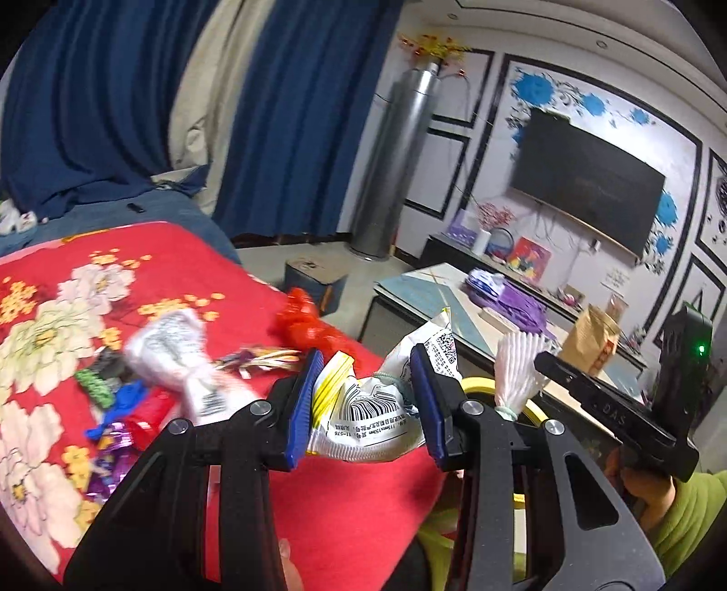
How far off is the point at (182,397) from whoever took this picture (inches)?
6.5 in
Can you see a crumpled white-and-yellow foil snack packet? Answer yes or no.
Yes
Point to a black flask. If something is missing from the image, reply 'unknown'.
unknown
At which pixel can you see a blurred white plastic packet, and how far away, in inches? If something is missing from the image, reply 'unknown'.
(181,355), 7.0 in
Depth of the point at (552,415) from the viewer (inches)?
24.5 in
